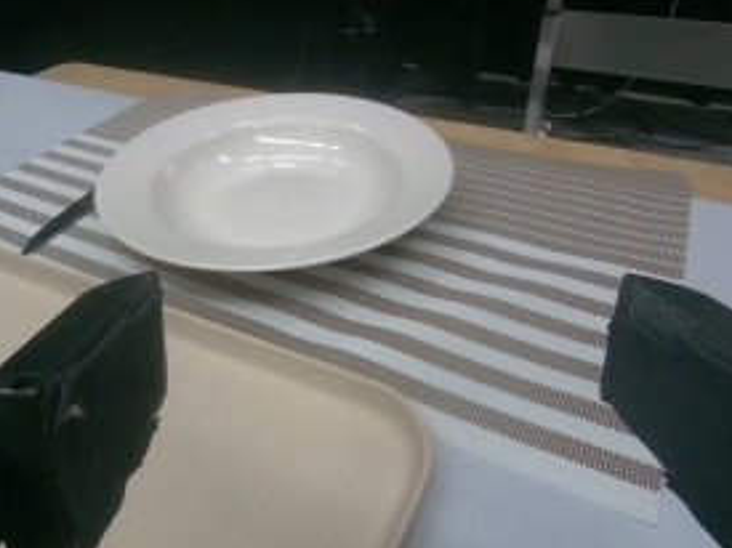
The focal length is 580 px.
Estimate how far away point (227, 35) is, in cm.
152.4
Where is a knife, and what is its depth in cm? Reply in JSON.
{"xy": [81, 206], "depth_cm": 38.6}
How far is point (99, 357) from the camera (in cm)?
7.0
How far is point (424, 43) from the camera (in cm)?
188.7
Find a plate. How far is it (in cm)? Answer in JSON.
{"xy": [275, 182], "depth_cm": 39.0}
